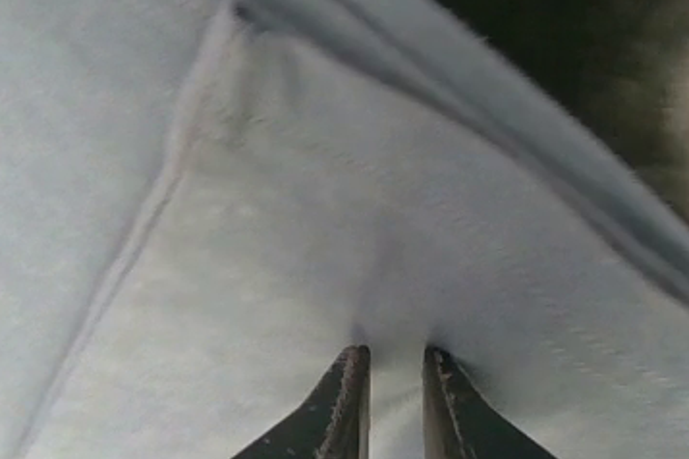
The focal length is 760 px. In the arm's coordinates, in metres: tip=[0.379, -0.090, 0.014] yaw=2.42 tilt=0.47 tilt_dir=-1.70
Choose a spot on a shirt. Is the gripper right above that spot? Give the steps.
Shirt: pixel (68, 89)
Going straight down, the gripper lands at: (405, 346)
Gap right in the image: about -0.068 m
Gap up in the image: about 0.049 m
Image right, in the arm's axes = (cos(yaw), sin(yaw)) = (cos(2.42), sin(2.42)) = (-0.751, 0.661)
Image up, in the arm's axes = (-sin(yaw), cos(yaw)) = (-0.661, -0.751)
Move = gap right * image right + gap up * image up = -0.068 * (-0.751, 0.661) + 0.049 * (-0.661, -0.751) = (0.019, -0.082) m
Goal = tip + move = (0.379, -0.090) + (0.019, -0.082) = (0.398, -0.172) m
Distance to move = sqrt(0.019^2 + (-0.082)^2) = 0.084 m
Lined up (within 0.02 m)? 0.084 >= 0.02, so no
